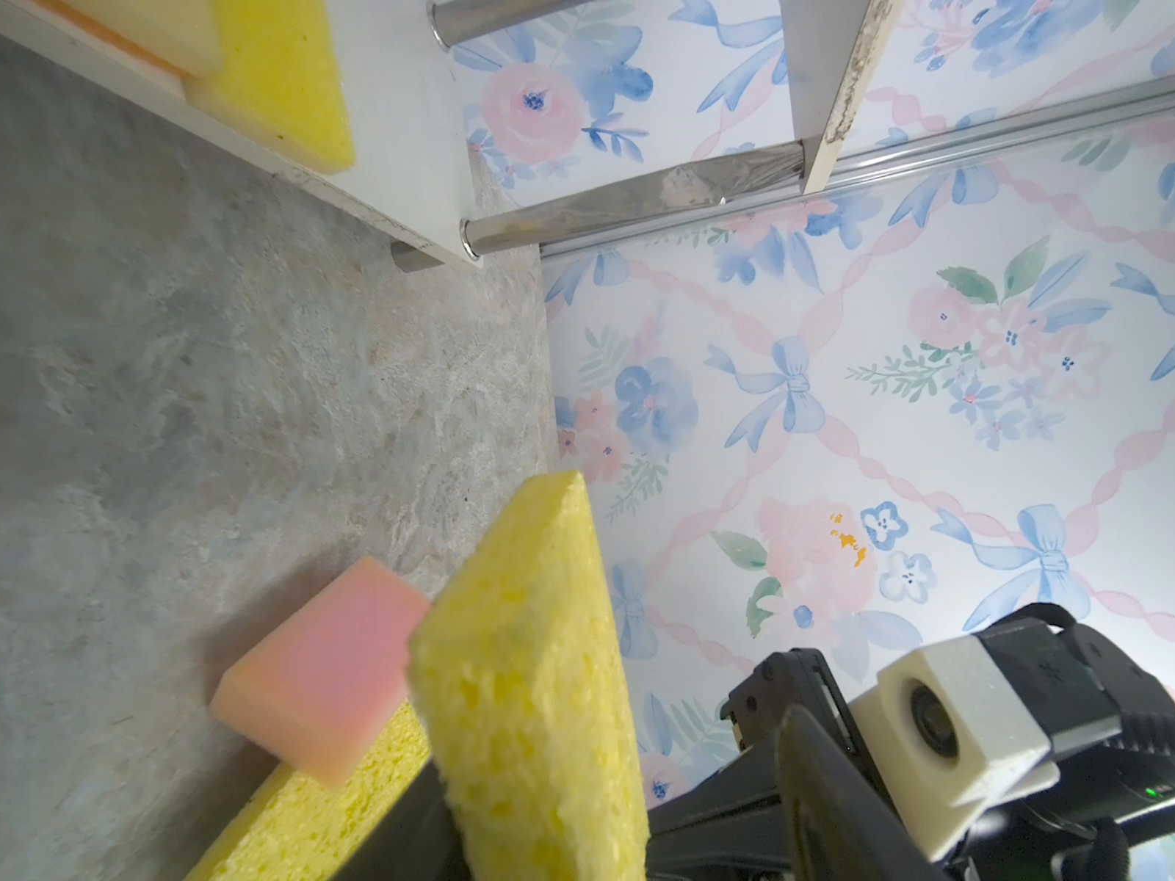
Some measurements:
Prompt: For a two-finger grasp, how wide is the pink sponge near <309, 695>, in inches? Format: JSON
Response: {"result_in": 2.8}

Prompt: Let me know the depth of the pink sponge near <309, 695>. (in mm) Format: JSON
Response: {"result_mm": 236}

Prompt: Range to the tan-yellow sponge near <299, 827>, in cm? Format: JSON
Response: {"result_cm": 23.3}

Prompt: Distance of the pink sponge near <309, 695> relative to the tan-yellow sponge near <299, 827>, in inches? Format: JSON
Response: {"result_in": 2.3}

